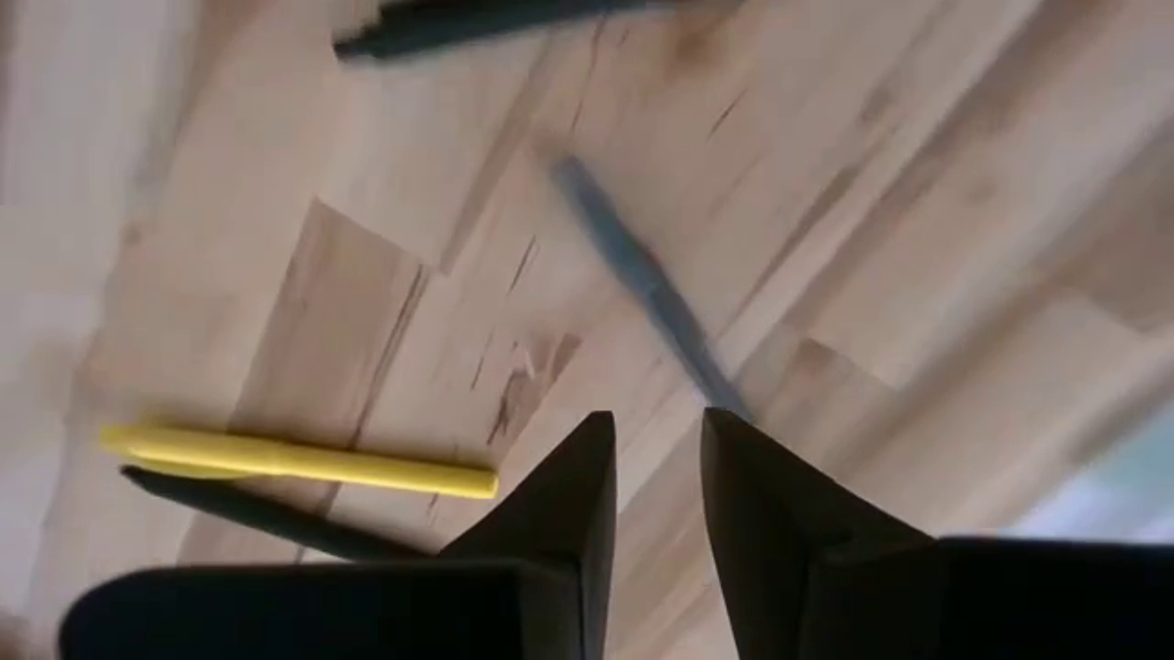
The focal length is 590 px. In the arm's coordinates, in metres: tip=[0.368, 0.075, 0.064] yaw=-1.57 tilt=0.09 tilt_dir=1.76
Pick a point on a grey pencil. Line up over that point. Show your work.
Grey pencil: pixel (648, 299)
Going straight down, the gripper lands at: (655, 307)
Error right in the image ≈ -0.002 m
Error up in the image ≈ 0.003 m
Image right, in the arm's axes = (cos(yaw), sin(yaw)) = (cos(-1.57), sin(-1.57)) = (0.001, -1.000)
Image up, in the arm's axes = (-sin(yaw), cos(yaw)) = (1.000, 0.001)
Move = error right × image right + error up × image up = -0.002 × (0.001, -1.000) + 0.003 × (1.000, 0.001) = (0.003, 0.002) m
Goal = tip + move = (0.368, 0.075) + (0.003, 0.002) = (0.371, 0.077) m
Length of the move = √(0.003² + 0.002²) = 0.004 m
Lined up already (within 0.02 m)? 0.004 < 0.02, so yes
